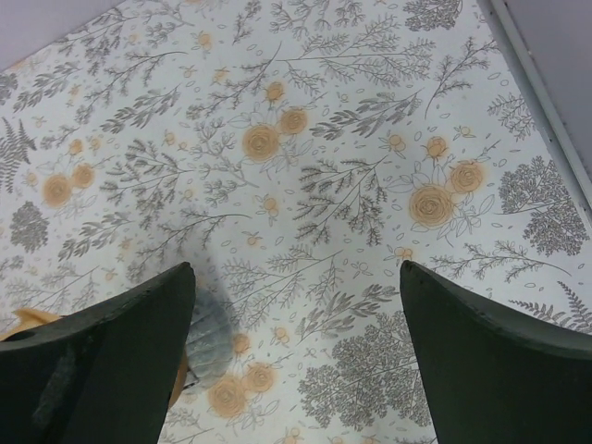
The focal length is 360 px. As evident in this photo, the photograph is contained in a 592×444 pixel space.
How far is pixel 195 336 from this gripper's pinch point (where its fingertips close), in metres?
0.197

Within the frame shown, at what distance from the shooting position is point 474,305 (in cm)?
9.5

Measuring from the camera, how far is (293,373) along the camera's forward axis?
1.179ft

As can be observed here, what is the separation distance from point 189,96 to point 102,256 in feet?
0.683

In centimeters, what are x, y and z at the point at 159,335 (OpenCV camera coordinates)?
(-4.3, 3.4, 11.1)

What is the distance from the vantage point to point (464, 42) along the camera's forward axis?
341 millimetres

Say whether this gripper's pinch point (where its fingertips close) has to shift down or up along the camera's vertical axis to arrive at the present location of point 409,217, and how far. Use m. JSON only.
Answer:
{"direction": "up", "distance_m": 0.027}

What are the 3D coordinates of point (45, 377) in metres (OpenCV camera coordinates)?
(-0.044, 0.027, 0.063)

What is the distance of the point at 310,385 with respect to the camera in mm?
355

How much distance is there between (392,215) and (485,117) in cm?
12.4

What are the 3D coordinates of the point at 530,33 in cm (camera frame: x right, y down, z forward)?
(21.4, -17.8, 33.2)

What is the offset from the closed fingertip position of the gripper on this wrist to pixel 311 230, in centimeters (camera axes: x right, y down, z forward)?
(1.3, -1.5, 21.4)

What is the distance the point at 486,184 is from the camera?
330 millimetres

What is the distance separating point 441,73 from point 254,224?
0.235 m

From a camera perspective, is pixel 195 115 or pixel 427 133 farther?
pixel 195 115

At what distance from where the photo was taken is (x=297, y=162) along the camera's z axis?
371 mm

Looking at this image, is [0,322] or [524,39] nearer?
[524,39]

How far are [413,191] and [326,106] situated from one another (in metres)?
0.121

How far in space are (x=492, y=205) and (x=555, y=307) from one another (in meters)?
0.102

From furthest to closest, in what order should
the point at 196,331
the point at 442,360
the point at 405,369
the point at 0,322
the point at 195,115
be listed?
the point at 0,322 > the point at 195,115 > the point at 405,369 > the point at 196,331 > the point at 442,360

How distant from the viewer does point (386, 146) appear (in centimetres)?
35.2

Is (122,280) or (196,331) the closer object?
(196,331)

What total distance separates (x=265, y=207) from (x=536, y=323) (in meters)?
0.307

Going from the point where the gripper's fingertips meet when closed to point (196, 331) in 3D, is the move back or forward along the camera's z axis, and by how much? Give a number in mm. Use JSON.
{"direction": "forward", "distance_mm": 167}

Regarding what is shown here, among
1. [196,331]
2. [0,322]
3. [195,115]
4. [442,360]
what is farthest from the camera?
[0,322]

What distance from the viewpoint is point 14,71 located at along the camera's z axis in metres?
0.459

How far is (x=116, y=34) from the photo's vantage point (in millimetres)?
429
